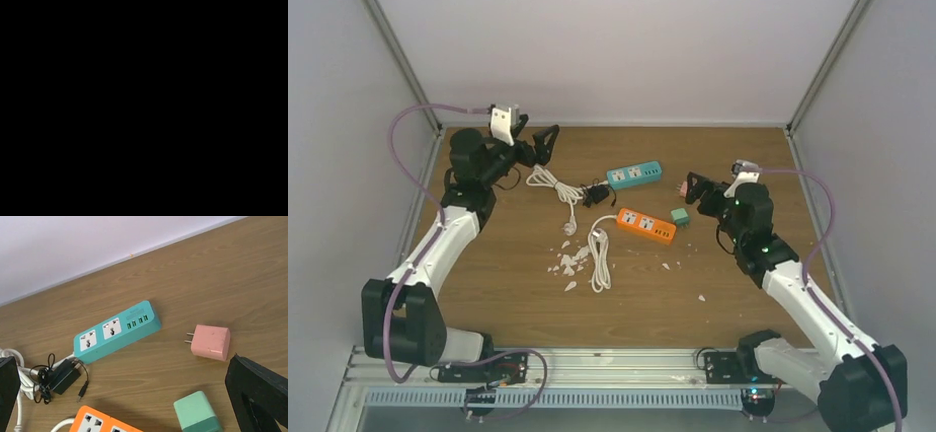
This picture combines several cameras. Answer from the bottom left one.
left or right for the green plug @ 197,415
right
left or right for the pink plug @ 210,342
right
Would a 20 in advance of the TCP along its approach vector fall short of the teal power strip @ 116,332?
nope
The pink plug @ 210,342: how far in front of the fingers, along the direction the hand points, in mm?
roughly 172 mm
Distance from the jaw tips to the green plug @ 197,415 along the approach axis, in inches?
roughly 3.9 in
